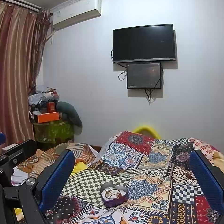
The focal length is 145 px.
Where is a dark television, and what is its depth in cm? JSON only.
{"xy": [144, 43], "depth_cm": 149.2}
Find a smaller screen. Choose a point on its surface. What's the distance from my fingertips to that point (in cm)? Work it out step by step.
Where the fingertips would meet: pixel (131, 151), depth ~ 12.9 cm
Smaller screen: pixel (144, 76), depth ~ 154.8 cm
Ahead = object depth - fingertip depth = 154.8 - 12.9 = 141.9 cm
Right of the fingertips ~ 14.7 cm
Down from the fingertips ~ -43.0 cm
Straight-line distance = sqrt(ahead**2 + right**2 + down**2) = sqrt(141.9**2 + 14.7**2 + (-43.0)**2) = 149.0 cm
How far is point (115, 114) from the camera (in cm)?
179.6
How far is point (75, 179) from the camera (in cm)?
51.8
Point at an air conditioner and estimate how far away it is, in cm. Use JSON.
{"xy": [75, 13], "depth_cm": 160.5}
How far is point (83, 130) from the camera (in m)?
1.98
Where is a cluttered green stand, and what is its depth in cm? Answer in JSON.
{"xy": [53, 130], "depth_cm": 157.9}
